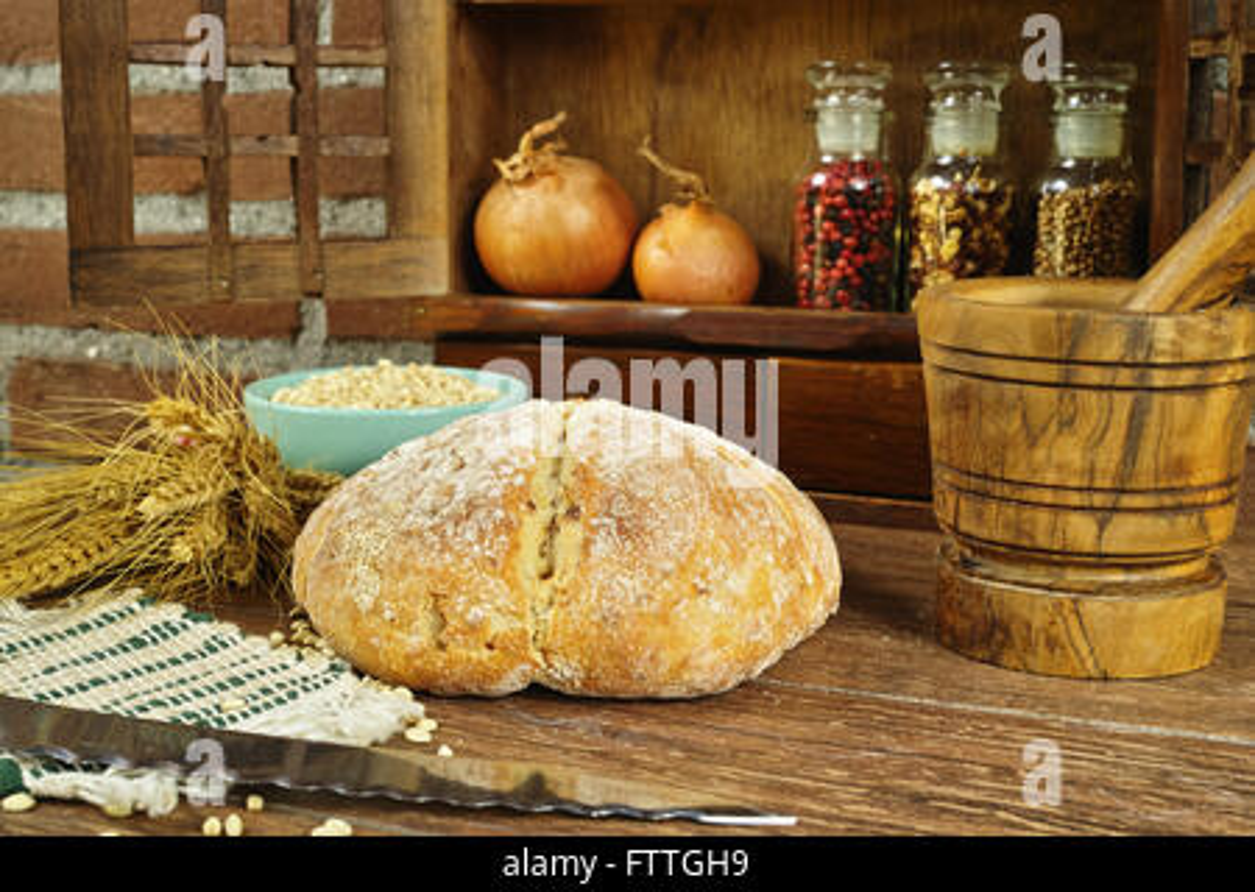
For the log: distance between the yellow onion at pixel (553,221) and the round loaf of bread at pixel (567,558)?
They're about 45.9 cm apart.

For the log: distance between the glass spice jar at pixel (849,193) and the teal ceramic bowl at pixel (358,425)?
They're about 36.2 cm apart.

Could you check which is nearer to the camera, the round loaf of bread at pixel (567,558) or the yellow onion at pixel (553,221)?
The round loaf of bread is closest.

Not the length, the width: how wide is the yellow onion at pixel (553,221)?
I'd put it at 9.0 cm.

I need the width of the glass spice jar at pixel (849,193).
Roughly 5.6 cm.

